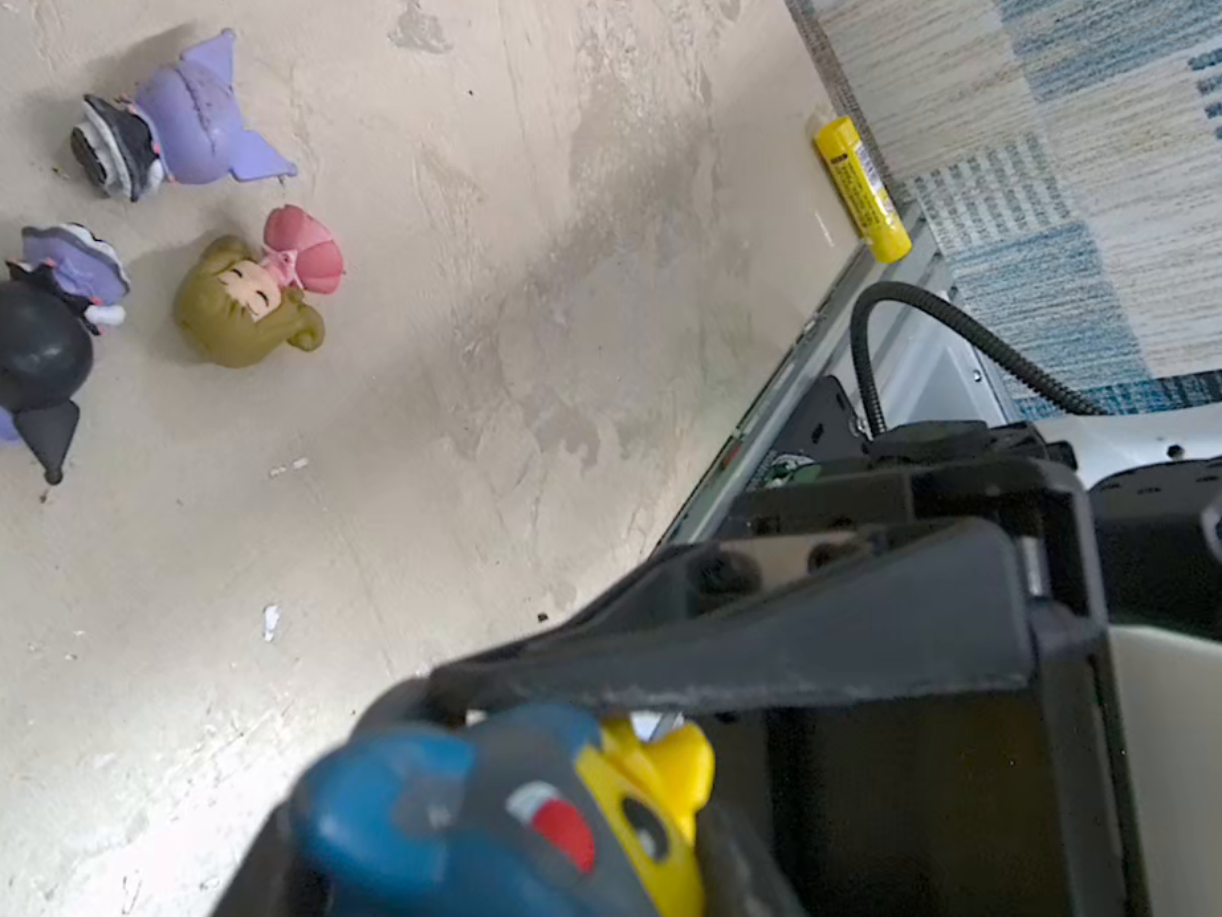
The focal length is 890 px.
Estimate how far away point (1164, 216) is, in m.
0.588
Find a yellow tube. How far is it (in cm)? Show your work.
Pixel: (842, 146)
Endpoints: (829, 122), (896, 259)
Span in pixels = √((896 − 829)² + (259 − 122)²) = 153 px
True span ≈ 10.0 cm
Depth = focal length × true span ÷ span in pixels = 890 × 10.0 ÷ 153 = 58.2 cm
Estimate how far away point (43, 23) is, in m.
0.294
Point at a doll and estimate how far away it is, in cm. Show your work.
Pixel: (241, 300)
Endpoints: (187, 334), (341, 256)
Span in pixels = √((341 − 187)² + (334 − 256)²) = 173 px
True span ≈ 5.6 cm
Depth = focal length × true span ÷ span in pixels = 890 × 5.6 ÷ 173 = 28.8 cm
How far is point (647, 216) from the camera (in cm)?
47.3
